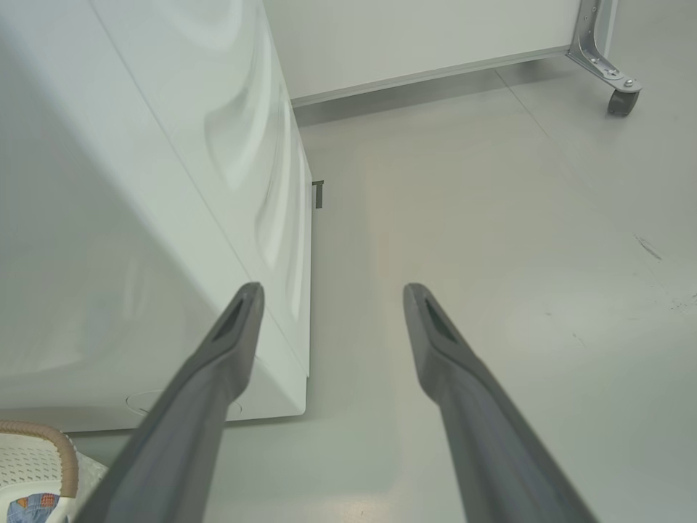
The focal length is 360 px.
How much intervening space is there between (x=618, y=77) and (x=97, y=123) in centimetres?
88.6

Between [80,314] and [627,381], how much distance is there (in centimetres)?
47.8

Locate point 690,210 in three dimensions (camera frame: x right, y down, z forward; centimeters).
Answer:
(47.2, -7.0, 52.8)

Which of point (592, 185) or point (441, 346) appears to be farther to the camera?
point (592, 185)

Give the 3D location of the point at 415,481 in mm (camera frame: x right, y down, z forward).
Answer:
(62, 207, 328)

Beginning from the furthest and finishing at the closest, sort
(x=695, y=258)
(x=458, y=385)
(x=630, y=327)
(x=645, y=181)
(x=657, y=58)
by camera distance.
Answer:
(x=657, y=58)
(x=645, y=181)
(x=695, y=258)
(x=630, y=327)
(x=458, y=385)

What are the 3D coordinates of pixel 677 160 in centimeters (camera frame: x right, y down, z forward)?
(52.0, -15.9, 60.9)

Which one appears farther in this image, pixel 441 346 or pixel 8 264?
pixel 8 264

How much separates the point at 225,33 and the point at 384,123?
604 millimetres

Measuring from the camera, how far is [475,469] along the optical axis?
6.1 centimetres

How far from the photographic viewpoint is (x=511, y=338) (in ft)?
1.39

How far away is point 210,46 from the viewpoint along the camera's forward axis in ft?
0.87

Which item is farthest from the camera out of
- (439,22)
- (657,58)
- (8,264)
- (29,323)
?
(657,58)

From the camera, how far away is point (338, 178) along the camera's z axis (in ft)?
2.37

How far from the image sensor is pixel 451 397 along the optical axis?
7.5cm

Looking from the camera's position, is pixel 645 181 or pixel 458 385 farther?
pixel 645 181

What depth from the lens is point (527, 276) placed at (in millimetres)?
485

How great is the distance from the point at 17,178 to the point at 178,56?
0.402 feet

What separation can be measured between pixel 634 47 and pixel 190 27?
3.683 feet

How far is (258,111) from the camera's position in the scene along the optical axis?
0.37 metres

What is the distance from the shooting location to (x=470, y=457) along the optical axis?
0.06 metres

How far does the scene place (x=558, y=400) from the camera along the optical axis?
36.5 centimetres

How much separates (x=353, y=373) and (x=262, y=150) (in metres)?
0.27
